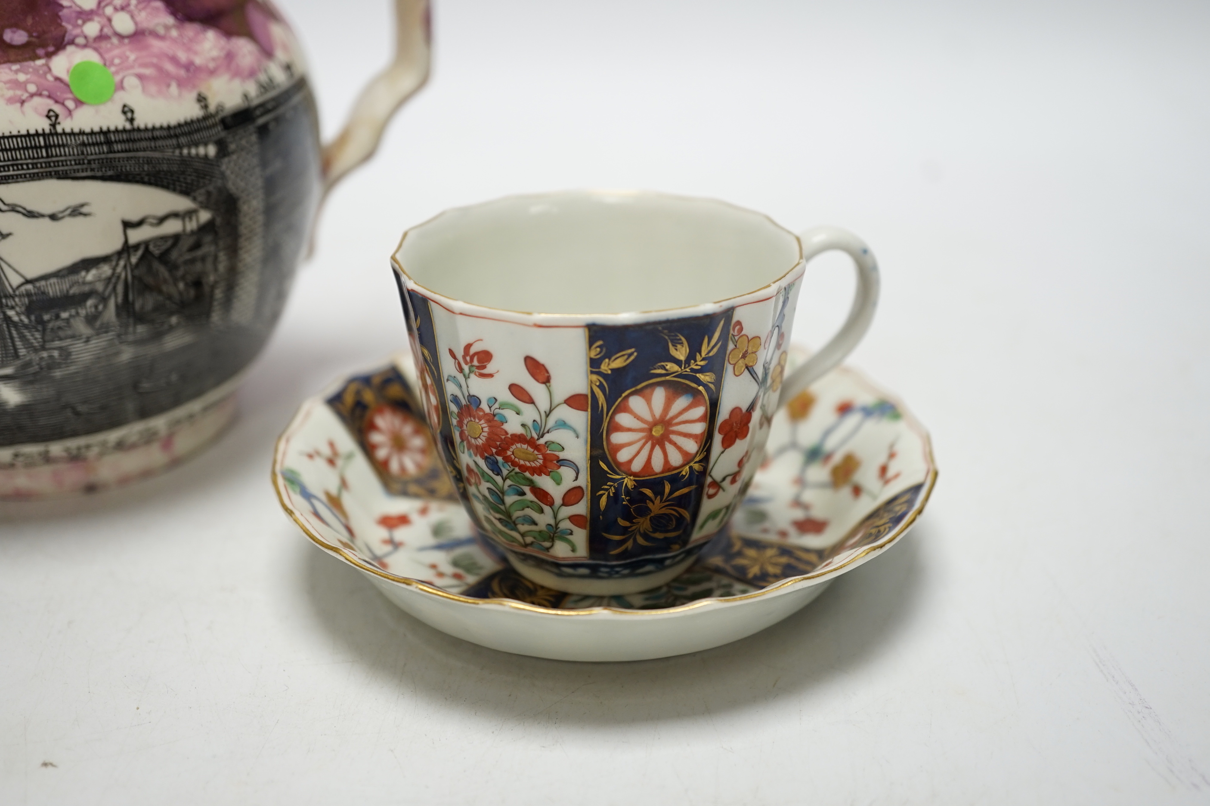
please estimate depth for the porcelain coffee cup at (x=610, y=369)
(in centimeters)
About 27.3 cm
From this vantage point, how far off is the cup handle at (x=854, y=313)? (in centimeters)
About 31.6 cm
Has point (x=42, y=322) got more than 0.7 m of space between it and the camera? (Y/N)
N
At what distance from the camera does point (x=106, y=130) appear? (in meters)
About 0.304 m
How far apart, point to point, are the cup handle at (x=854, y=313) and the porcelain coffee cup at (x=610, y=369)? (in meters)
About 0.066 m
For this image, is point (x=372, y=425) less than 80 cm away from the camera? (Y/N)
Y
